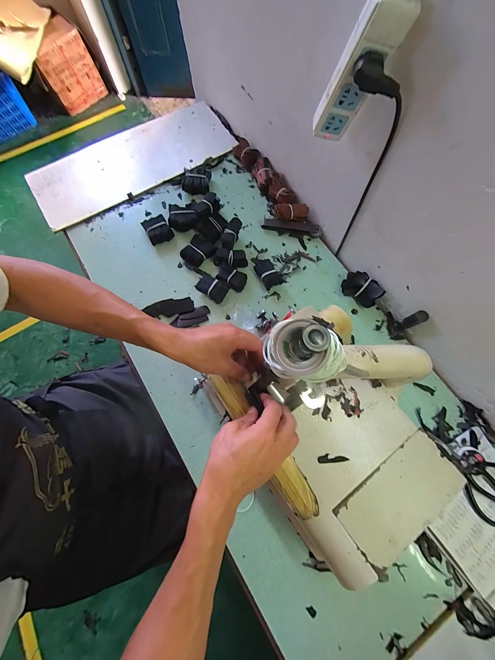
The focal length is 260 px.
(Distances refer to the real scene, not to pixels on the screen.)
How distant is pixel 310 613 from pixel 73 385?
56.5 centimetres

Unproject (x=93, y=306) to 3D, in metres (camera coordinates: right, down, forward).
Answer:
(-0.191, -0.029, 0.316)

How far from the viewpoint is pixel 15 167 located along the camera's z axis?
1.650m

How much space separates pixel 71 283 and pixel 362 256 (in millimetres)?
548

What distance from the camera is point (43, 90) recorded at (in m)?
1.640

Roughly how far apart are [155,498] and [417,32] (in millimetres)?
761

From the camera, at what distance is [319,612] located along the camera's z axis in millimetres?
420

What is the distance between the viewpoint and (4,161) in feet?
5.398

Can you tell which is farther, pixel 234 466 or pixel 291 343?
pixel 234 466

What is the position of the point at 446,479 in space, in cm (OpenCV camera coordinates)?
(27.9, 20.9, 35.8)

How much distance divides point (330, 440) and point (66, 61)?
7.992 ft

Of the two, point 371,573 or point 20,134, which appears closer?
point 371,573

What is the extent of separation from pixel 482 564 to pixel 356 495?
310 mm

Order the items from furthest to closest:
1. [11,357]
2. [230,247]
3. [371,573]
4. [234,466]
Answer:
[11,357]
[230,247]
[371,573]
[234,466]

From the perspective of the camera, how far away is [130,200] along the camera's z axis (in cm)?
66.1

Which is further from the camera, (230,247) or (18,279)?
(230,247)

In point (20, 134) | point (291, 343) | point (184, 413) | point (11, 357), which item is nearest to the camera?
point (291, 343)

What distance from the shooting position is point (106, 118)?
6.140 ft

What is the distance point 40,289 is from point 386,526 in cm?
53.5

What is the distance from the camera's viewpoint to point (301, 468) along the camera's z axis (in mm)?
357

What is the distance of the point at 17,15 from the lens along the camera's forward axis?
4.760 feet

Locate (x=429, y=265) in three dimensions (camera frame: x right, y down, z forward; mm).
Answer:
(316, -111, 444)

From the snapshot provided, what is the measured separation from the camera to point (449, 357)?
1.661ft
